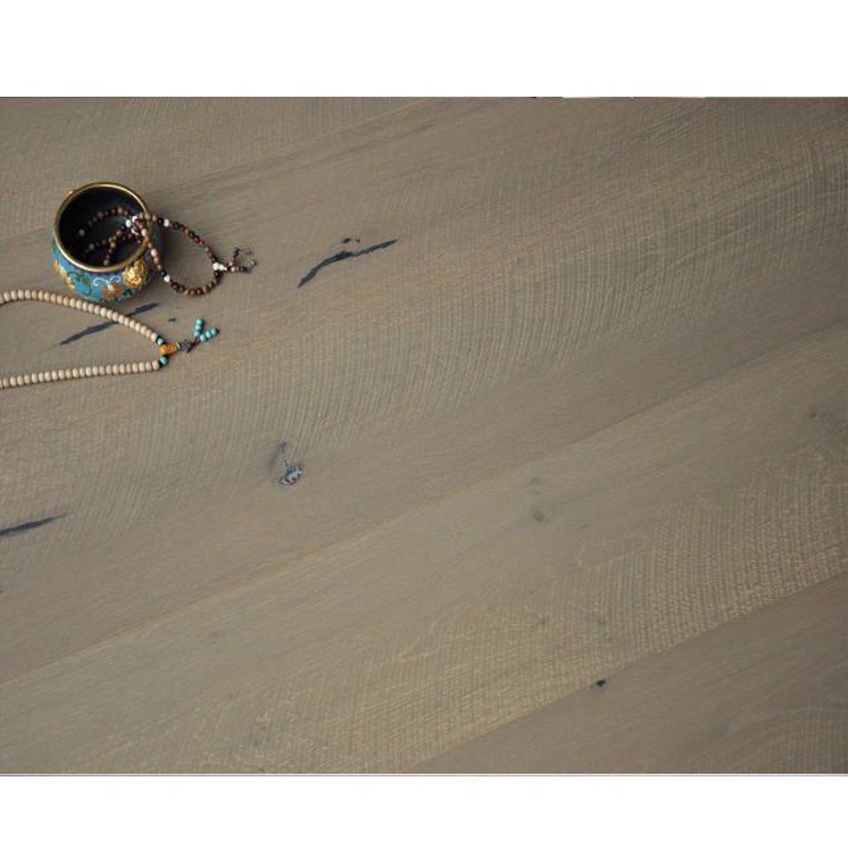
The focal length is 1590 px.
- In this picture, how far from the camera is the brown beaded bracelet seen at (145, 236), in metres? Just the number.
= 1.542
